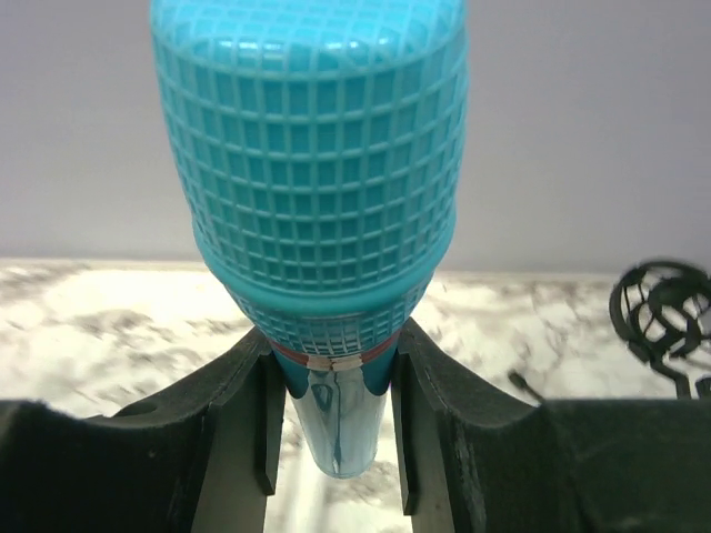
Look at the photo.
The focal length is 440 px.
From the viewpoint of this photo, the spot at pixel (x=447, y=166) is 6.4 cm away.
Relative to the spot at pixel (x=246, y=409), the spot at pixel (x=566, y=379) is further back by 39.8 cm.
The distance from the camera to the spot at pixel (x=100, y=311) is 54.6 cm.
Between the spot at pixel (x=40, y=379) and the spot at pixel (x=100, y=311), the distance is 9.8 cm.
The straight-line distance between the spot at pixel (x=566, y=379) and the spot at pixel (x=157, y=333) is 48.3 cm.
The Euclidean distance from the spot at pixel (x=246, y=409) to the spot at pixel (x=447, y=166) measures 6.2 cm.
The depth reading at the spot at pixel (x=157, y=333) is 52.9 cm.
